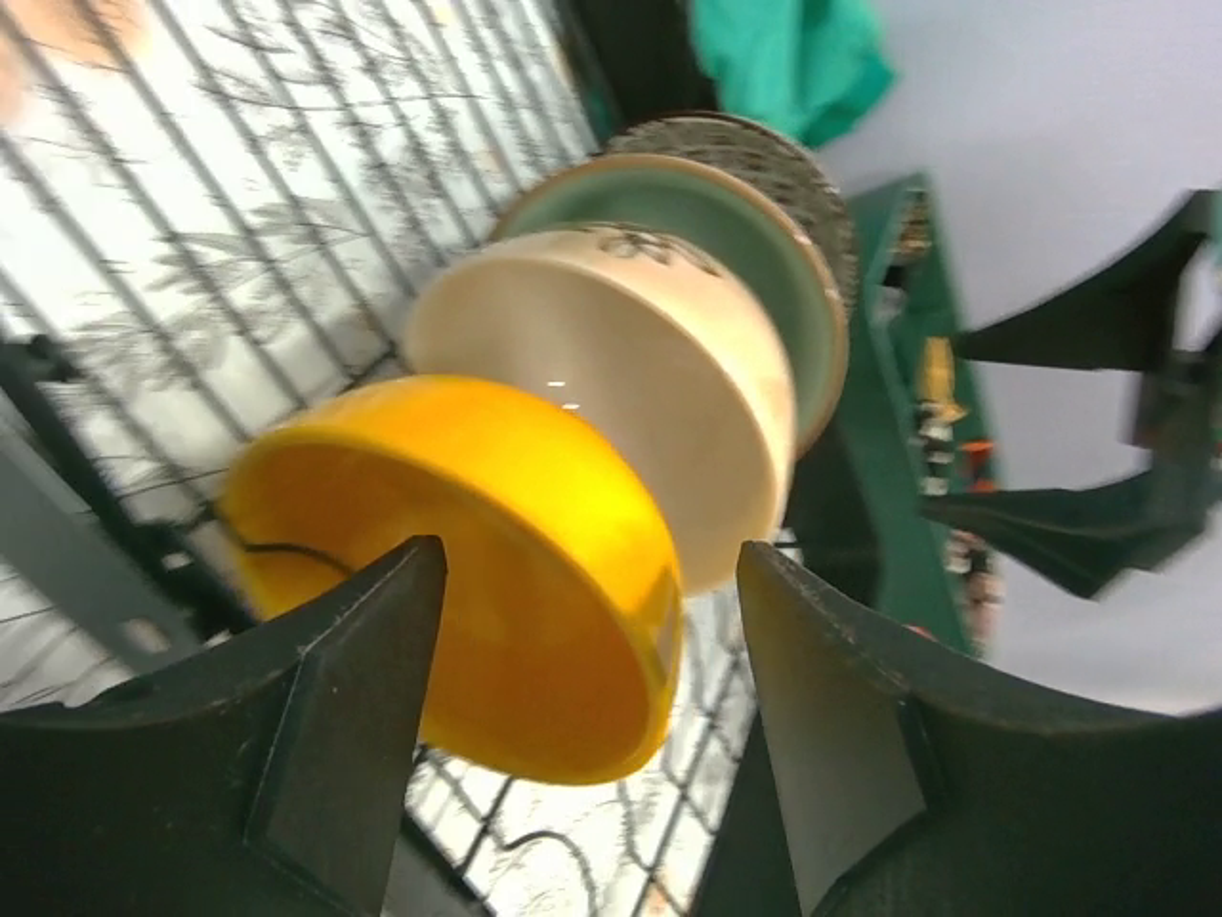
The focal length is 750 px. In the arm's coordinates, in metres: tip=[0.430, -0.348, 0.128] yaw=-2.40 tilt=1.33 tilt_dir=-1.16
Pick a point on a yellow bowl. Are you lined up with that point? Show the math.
Yellow bowl: at (554, 677)
Going straight down, the gripper lands at: (589, 556)
Gap right in the image: about 0.029 m (as if seen from straight overhead; perspective puts the point's pixel left of the landing spot)
Gap up in the image: about -0.023 m
Image right, in the arm's axes = (cos(yaw), sin(yaw)) = (cos(-2.40), sin(-2.40)) = (-0.737, -0.675)
Image up, in the arm's axes = (-sin(yaw), cos(yaw)) = (0.675, -0.737)
Move = gap right * image right + gap up * image up = 0.029 * (-0.737, -0.675) + (-0.023) * (0.675, -0.737) = (-0.037, -0.003) m
Goal = tip + move = (0.430, -0.348) + (-0.037, -0.003) = (0.393, -0.351) m
Length of the move = sqrt((-0.037)^2 + (-0.003)^2) = 0.037 m
Lined up (within 0.02 m)? 0.037 >= 0.02, so no
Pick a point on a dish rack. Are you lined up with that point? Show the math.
Dish rack: at (100, 486)
Going straight down, the gripper lands at: (589, 556)
Gap right in the image: about -0.055 m
Gap up in the image: about 0.017 m
Image right, in the arm's axes = (cos(yaw), sin(yaw)) = (cos(-2.40), sin(-2.40)) = (-0.737, -0.675)
Image up, in the arm's axes = (-sin(yaw), cos(yaw)) = (0.675, -0.737)
Move = gap right * image right + gap up * image up = -0.055 * (-0.737, -0.675) + 0.017 * (0.675, -0.737) = (0.052, 0.025) m
Goal = tip + move = (0.430, -0.348) + (0.052, 0.025) = (0.482, -0.323) m
Length of the move = sqrt(0.052^2 + 0.025^2) = 0.058 m
Lined up (within 0.02 m)? 0.058 >= 0.02, so no
